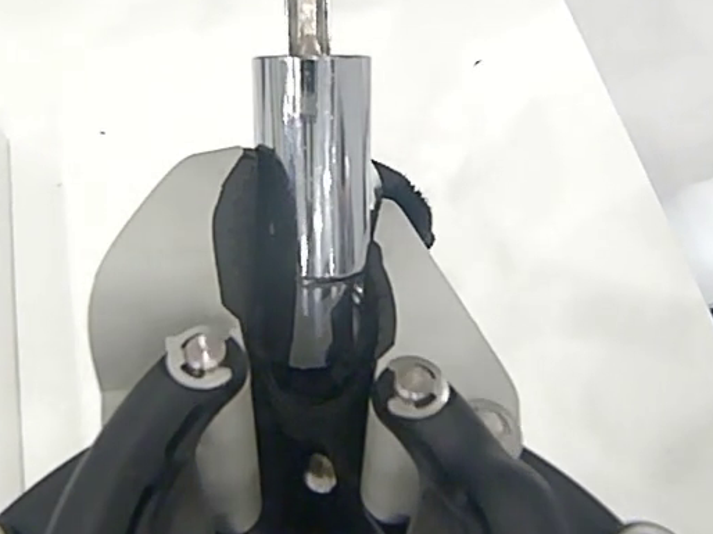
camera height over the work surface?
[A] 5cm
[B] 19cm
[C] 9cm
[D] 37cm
D
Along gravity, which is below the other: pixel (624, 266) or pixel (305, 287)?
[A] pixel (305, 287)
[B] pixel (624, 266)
B
